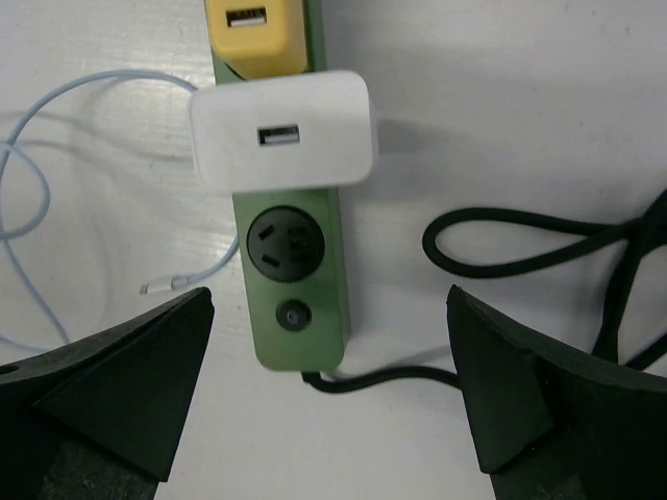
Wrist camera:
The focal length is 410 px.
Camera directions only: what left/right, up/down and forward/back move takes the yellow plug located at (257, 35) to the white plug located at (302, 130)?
0.014 m right, 0.031 m down, 0.007 m back

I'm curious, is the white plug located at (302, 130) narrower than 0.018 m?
no

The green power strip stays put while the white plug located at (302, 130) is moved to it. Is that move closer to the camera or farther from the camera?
farther

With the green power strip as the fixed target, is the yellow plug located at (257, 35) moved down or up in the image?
down

